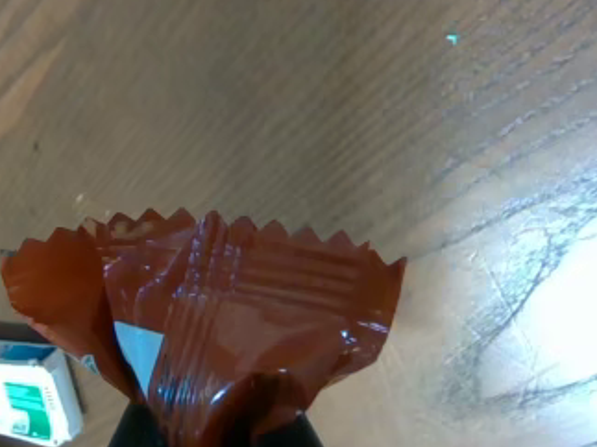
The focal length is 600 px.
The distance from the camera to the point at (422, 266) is 23.3 centimeters.
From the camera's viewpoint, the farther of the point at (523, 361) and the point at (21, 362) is the point at (21, 362).
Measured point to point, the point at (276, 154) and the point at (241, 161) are 1.6 centimeters apart.
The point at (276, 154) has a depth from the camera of 24.0 centimeters.
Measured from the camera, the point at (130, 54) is 24.9 centimeters away.
